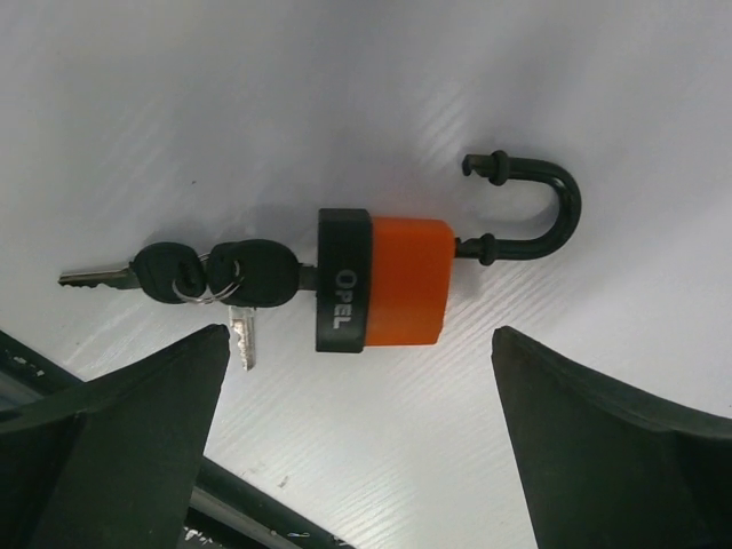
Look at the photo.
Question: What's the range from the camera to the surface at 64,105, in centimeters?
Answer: about 13.3 centimeters

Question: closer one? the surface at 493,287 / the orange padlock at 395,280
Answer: the orange padlock at 395,280

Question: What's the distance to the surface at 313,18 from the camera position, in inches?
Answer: about 4.9 inches

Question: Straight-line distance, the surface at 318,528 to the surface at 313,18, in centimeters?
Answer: about 23.0 centimeters

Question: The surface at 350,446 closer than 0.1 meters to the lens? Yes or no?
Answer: no

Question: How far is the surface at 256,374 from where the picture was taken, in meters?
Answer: about 0.179 meters

